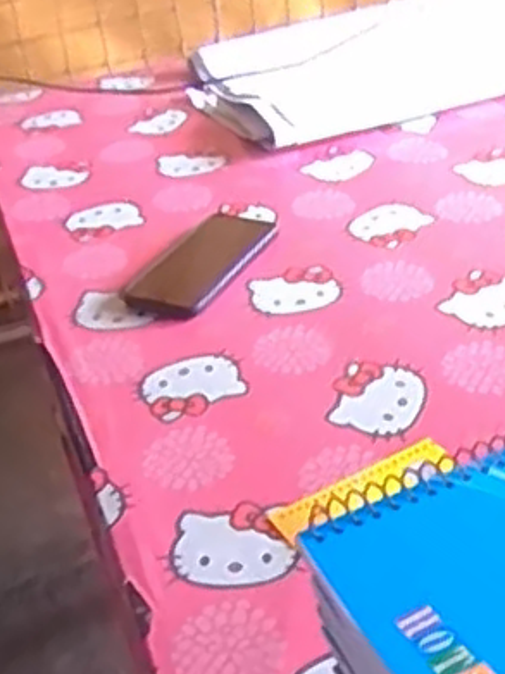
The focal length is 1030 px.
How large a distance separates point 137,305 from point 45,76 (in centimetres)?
71.1

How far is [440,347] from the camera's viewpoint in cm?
80.4

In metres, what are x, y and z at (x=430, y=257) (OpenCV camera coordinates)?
(0.160, -0.071, 0.923)

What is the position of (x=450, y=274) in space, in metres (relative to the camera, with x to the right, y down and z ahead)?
(0.172, -0.054, 0.888)

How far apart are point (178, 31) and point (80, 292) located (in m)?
0.698

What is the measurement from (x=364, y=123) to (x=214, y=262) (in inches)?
12.98

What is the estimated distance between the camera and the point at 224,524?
66.5 cm

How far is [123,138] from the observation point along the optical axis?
1.245 m

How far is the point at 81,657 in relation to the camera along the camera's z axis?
1686 mm

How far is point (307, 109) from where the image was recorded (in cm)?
118.4

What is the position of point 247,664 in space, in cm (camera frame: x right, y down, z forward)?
(-0.3, 18.1, 57.1)

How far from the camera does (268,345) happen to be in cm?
84.4

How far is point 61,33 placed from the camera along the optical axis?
1469mm

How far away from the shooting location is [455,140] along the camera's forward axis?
113.1 cm

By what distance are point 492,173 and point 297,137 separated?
0.226 meters

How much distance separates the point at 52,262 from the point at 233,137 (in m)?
0.291

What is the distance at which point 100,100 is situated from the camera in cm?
135.5
